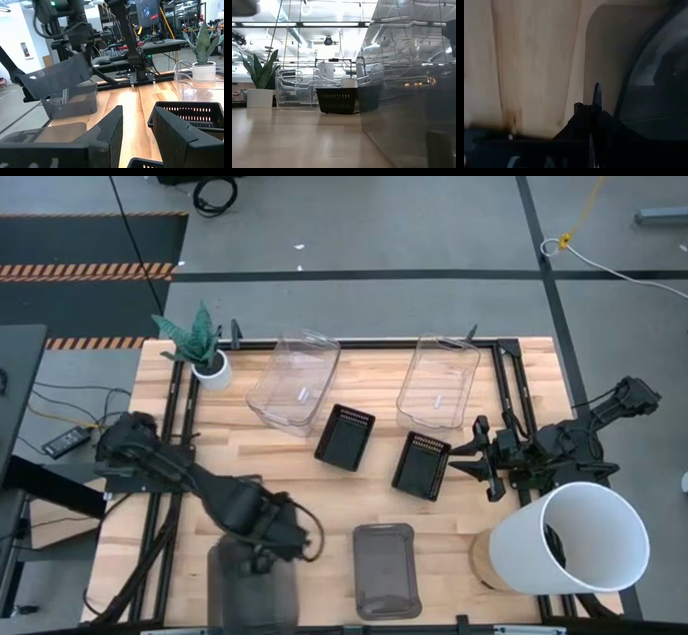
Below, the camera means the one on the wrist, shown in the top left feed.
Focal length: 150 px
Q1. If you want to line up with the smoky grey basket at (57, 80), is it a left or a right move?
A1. I'd say left.

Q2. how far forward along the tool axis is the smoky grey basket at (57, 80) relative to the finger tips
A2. Around 34.4 cm forward.

